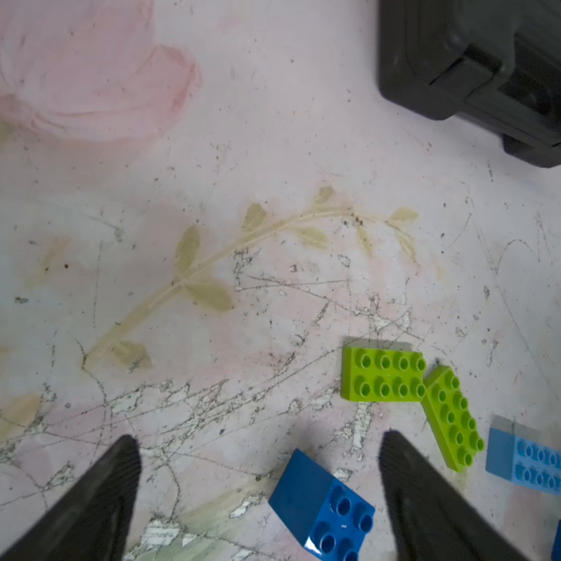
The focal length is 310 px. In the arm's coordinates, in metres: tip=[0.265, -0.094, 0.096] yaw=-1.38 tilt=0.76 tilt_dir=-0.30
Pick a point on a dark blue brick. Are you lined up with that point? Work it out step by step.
Dark blue brick: at (321, 505)
Going straight down, the gripper lands at: (198, 400)
Error right in the image ≈ 0.054 m
Error up in the image ≈ -0.044 m
Image right, in the arm's axes = (cos(yaw), sin(yaw)) = (cos(-1.38), sin(-1.38)) = (0.190, -0.982)
Image up, in the arm's axes = (-sin(yaw), cos(yaw)) = (0.982, 0.190)
Move = error right * image right + error up * image up = 0.054 * (0.190, -0.982) + (-0.044) * (0.982, 0.190) = (-0.033, -0.061) m
Target = tip + move = (0.265, -0.094) + (-0.033, -0.061) = (0.232, -0.155) m
Length of the move = sqrt((-0.033)^2 + (-0.061)^2) = 0.069 m
Lined up (within 0.02 m)? 0.069 >= 0.02, so no
